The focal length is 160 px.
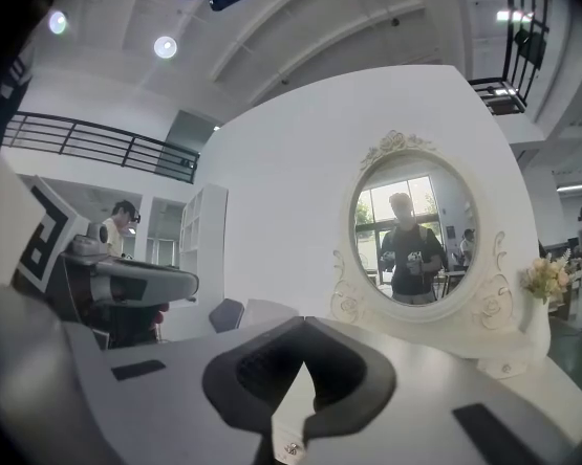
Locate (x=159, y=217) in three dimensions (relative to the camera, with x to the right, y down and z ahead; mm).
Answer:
(-3439, -412, 3586)

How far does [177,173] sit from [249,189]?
10.682 ft

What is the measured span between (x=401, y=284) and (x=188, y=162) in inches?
182.97

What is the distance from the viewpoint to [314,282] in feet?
2.41

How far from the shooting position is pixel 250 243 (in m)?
1.15

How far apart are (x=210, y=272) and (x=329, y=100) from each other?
161.4 centimetres

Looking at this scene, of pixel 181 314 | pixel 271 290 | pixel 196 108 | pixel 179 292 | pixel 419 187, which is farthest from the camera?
pixel 196 108

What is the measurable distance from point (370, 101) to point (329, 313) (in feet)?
3.49

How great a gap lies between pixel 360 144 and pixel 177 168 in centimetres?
419.8

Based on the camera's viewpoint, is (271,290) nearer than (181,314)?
Yes

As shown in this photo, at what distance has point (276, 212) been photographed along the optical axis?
3.225ft

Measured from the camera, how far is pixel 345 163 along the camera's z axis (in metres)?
0.68

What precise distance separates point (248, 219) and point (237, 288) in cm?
55.5

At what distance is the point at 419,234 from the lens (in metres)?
0.44

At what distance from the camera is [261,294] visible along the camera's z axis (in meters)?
0.99

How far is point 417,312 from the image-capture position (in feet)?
1.25

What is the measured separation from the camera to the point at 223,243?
1486mm

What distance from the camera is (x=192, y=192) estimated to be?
2962mm

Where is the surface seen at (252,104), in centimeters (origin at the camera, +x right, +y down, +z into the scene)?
(-134.4, -417.0, 436.5)

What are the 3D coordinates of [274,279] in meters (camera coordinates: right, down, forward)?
(-0.103, 0.279, 0.929)

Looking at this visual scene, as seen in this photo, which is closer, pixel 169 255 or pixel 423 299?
pixel 423 299

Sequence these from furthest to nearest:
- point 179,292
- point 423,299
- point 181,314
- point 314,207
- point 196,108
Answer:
point 196,108 > point 181,314 > point 314,207 > point 423,299 > point 179,292

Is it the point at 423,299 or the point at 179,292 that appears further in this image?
the point at 423,299
